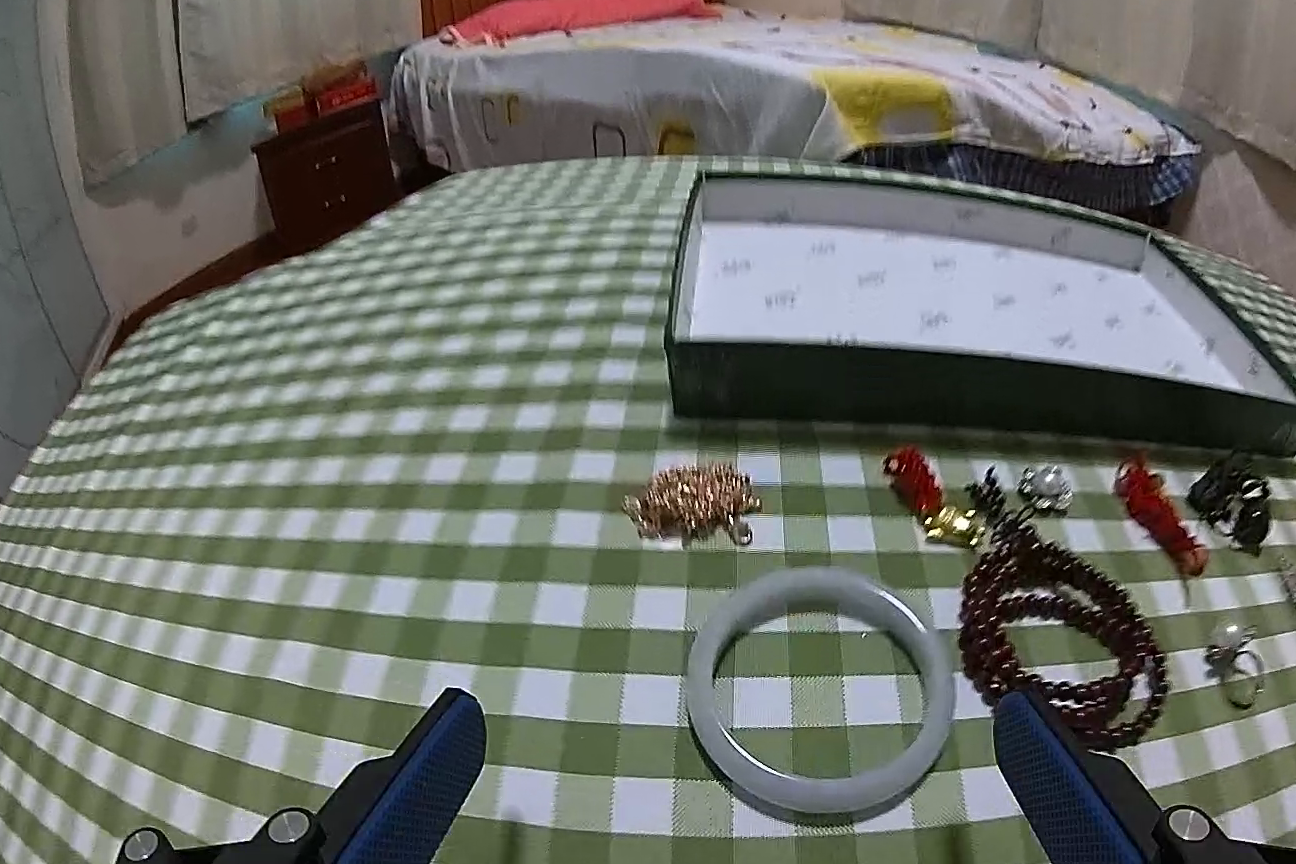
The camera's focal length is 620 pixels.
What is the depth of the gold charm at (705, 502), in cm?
20.2
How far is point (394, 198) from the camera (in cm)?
163.9
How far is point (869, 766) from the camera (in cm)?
14.2
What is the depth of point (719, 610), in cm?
16.8
